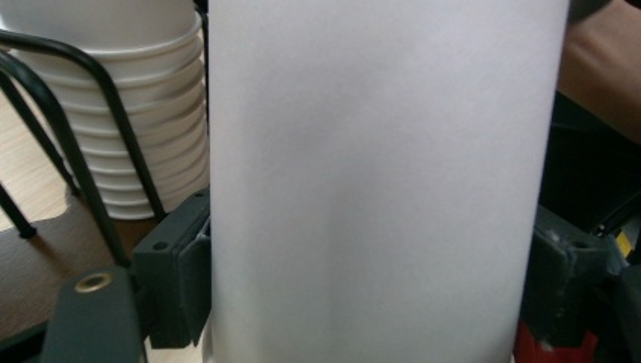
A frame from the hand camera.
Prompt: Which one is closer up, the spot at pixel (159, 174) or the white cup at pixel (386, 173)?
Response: Should be the white cup at pixel (386, 173).

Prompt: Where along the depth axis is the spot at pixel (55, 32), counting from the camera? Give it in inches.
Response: It's roughly 5.3 inches from the lens.

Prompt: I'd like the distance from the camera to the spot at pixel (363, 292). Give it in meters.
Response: The spot at pixel (363, 292) sits about 0.056 meters away.

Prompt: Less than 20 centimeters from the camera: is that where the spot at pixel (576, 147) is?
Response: No

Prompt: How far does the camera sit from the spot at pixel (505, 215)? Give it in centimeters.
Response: Approximately 5.7 centimeters.

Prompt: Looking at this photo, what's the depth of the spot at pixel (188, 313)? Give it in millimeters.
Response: Approximately 68 millimeters.

